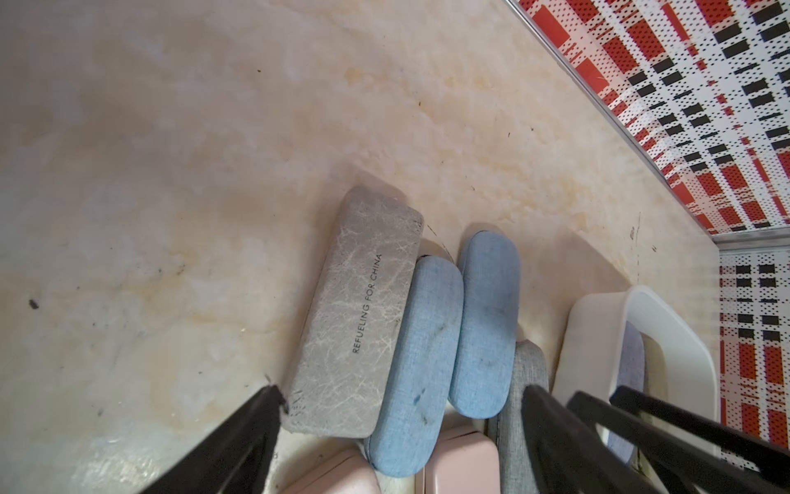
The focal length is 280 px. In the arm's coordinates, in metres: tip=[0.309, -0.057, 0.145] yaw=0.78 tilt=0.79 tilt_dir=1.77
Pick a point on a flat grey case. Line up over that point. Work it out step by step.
Flat grey case: at (354, 325)
Going straight down, the gripper lands at: (325, 352)
Offset right in the picture ≈ 0.019 m
Offset up in the picture ≈ 0.015 m
Picture right, in the arm's axes = (cos(yaw), sin(yaw)) = (cos(0.78), sin(0.78)) = (0.711, 0.703)
Picture up, in the arm's axes = (-sin(yaw), cos(yaw)) = (-0.703, 0.711)
Move = offset right × picture right + offset up × picture up = 0.019 × (0.711, 0.703) + 0.015 × (-0.703, 0.711) = (0.003, 0.024) m
Target = tip + move = (0.309, -0.057) + (0.003, 0.024) = (0.312, -0.033) m
Length of the move = √(0.003² + 0.024²) = 0.024 m
Lined up to begin with (within 0.02 m)? 0.024 ≥ 0.02, so no
